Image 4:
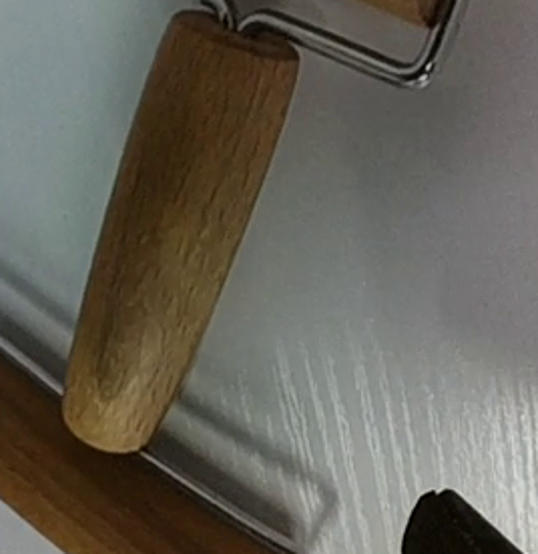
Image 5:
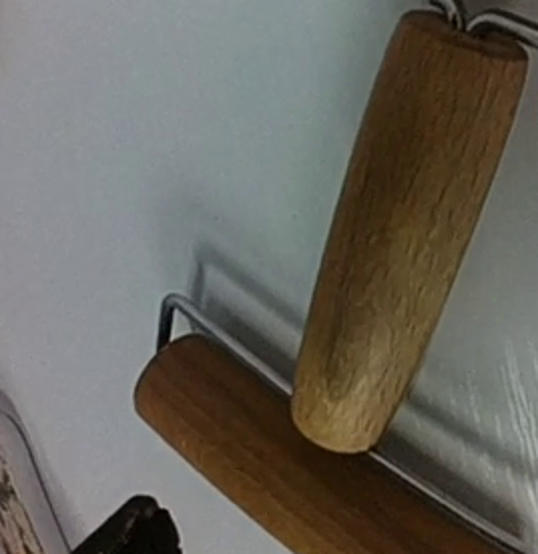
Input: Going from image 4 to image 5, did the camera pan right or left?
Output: left
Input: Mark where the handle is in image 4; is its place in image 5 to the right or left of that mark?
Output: right
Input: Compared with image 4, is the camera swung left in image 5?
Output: yes
